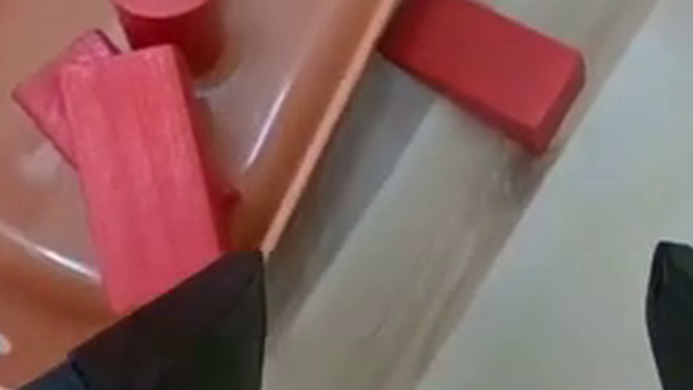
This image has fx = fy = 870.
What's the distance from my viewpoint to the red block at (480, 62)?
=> 0.268 m.
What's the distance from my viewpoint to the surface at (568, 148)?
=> 0.283 m.
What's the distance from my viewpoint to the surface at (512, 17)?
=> 0.284 m.
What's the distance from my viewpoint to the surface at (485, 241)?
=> 0.280 m.
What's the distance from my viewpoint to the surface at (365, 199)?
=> 0.278 m.
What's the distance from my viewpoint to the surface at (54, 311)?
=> 0.252 m.
